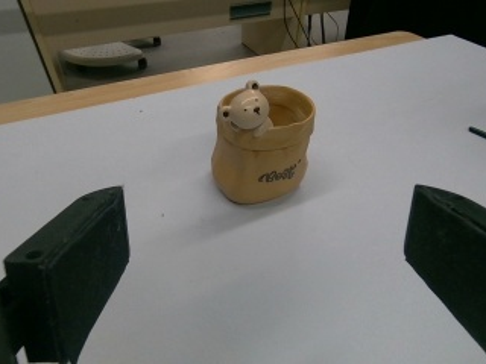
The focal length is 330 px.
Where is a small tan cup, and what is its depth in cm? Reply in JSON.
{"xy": [261, 144], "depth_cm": 24.4}
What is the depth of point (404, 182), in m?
0.311
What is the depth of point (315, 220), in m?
0.275
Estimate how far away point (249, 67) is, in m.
0.533
